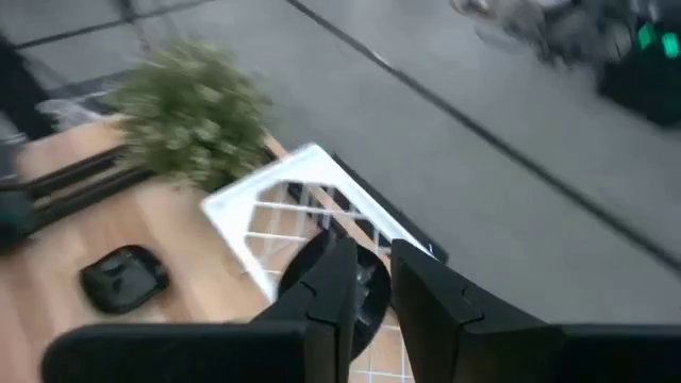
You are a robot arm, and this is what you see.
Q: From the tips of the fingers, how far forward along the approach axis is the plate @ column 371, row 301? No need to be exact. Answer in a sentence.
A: That'd be 5 in.
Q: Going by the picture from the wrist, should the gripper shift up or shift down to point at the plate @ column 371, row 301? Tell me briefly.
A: Needs to go down.
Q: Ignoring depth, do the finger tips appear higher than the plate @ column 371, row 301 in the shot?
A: Yes.
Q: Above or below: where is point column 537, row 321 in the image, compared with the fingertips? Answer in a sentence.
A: In the image, point column 537, row 321 is below the fingertips.
